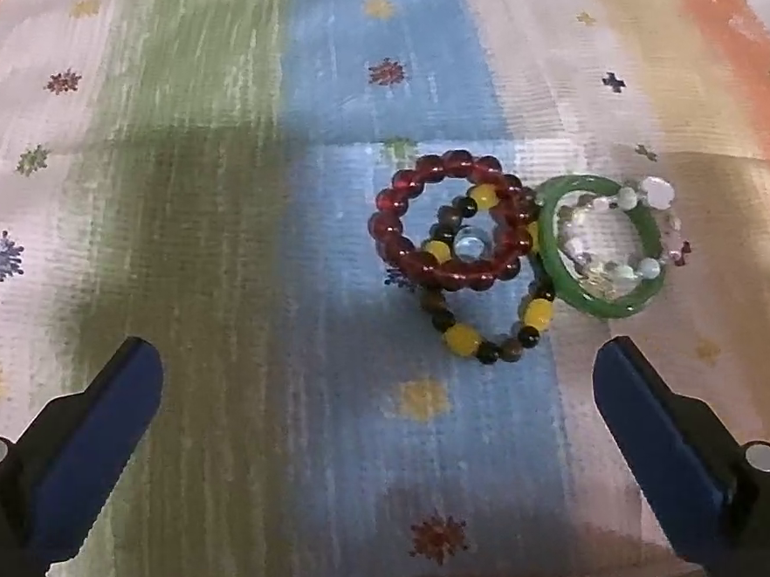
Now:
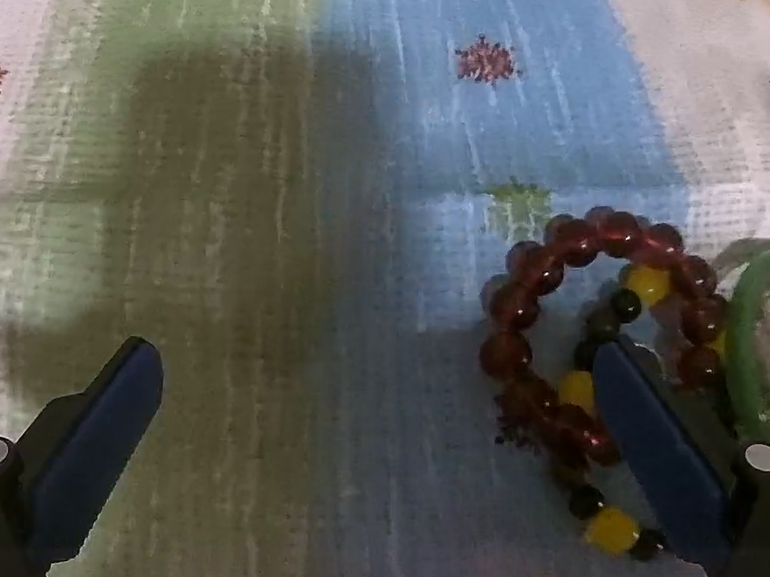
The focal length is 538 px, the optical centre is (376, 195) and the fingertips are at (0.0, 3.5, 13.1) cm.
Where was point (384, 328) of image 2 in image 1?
[316, 217]
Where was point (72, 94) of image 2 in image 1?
[129, 92]
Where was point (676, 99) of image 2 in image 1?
[515, 91]
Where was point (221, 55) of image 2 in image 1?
[224, 71]
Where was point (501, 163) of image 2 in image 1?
[391, 129]
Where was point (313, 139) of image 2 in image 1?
[280, 117]
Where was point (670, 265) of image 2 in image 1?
[494, 181]
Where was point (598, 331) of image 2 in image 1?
[449, 219]
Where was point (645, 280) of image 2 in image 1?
[481, 193]
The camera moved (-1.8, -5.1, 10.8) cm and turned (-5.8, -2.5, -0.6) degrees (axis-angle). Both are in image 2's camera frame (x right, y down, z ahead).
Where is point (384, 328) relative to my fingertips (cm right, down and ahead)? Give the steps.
Match in image 1: (316, 217)
Lens distortion: small
Without the rotation = (316, 217) rotated by (5.8, 2.5, 0.6) degrees = (340, 162)
Shift in y = 162 − 328 = -166 px
Pixels from centre = 162 − 195 = -33 px
Depth = (focal length × move down − pixels from centre × move ahead) ÷ shift = (538 × (-5.1) − (-33) × 10.8) ÷ (-166) = (-2743.8 − (-356.4)) ÷ (-166) = -2387.4 ÷ (-166) = 14.4 cm
Right of the camera = (x − centre x) × depth ÷ focal length = (384 − 376) × 14.4 ÷ 538 = 0.2 cm
Down from the camera = (y − centre y) × depth ÷ focal length = (328 − 195) × 14.4 ÷ 538 = 3.6 cm
Offset = (right, down, depth) − fingertips = (0.2, 3.6, 14.4) − (0.0, 3.5, 13.1) = (0.2, 0.1, 1.3) cm
Between the fingers? maybe
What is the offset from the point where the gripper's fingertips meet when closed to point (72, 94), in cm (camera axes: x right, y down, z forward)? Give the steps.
Match in image 1: (129, 92)
Lens distortion: too large to triangulate
Depth by eye ≈ 16.0 cm
Right of the camera ≈ -10.4 cm
Down from the camera ≈ -3.5 cm
Offset = (right, down, depth) − fingertips = (-10.4, -3.5, 16.0) − (0.0, 3.5, 13.1) = (-10.4, -7.0, 2.9) cm
Between the fingers? no
